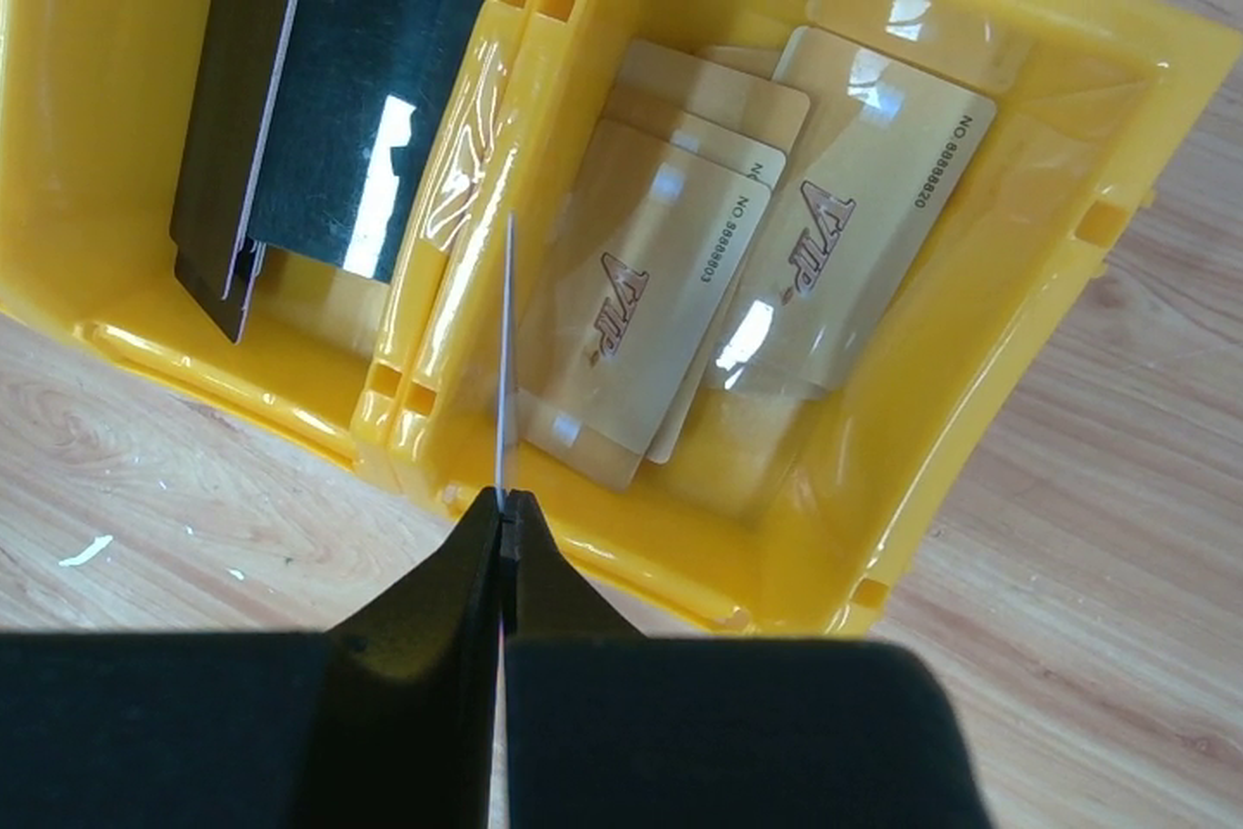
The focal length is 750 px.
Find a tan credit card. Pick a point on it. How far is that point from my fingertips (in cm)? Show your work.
Where the fingertips would meet: at (509, 508), depth ≈ 14.9 cm
Tan credit card: at (898, 125), depth ≈ 19.5 cm
Ahead = object depth − fingertip depth = 19.5 − 14.9 = 4.6 cm
Right of the fingertips ≈ 10.1 cm
Down from the fingertips ≈ -9.5 cm
Total distance = √(ahead² + right² + down²) = √(4.6² + 10.1² + (-9.5)²) = 14.6 cm
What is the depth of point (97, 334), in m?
0.226
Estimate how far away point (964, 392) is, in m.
0.152
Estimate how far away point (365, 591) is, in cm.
29.2
